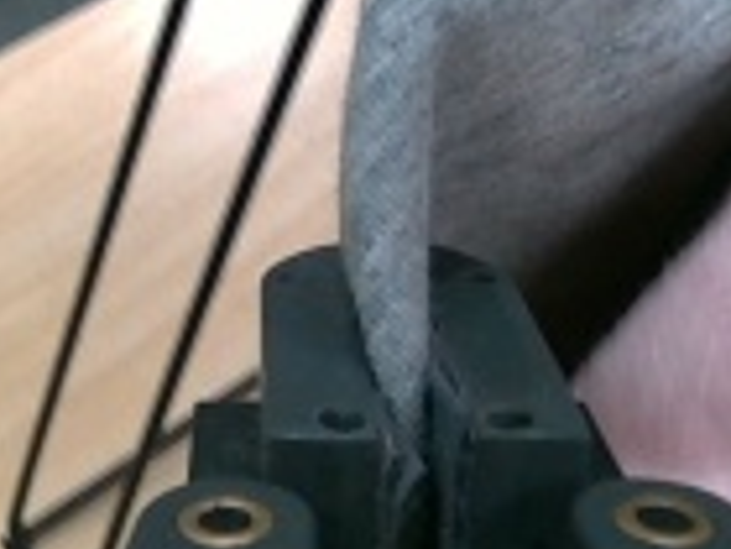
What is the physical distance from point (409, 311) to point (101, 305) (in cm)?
22.2

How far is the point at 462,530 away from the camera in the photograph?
8.1 cm

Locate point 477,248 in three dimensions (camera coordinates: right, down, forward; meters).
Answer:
(0.011, -0.003, 0.116)

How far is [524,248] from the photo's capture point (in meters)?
0.124

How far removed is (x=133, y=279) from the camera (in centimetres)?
30.5

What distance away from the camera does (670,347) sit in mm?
105

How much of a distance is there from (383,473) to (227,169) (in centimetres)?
25.8

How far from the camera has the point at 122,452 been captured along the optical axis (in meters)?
0.273

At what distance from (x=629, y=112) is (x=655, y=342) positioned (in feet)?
0.091

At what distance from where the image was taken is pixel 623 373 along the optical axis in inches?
3.69

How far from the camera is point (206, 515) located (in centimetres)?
7.2

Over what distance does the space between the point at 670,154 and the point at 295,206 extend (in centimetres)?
20.6

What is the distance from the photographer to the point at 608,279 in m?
0.142

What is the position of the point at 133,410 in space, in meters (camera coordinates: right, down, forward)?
(-0.059, 0.034, 0.280)

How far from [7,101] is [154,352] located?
0.364 feet

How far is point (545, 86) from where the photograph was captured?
10.4cm

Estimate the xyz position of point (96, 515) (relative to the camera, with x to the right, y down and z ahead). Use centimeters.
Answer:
(-6.4, 5.6, 26.2)
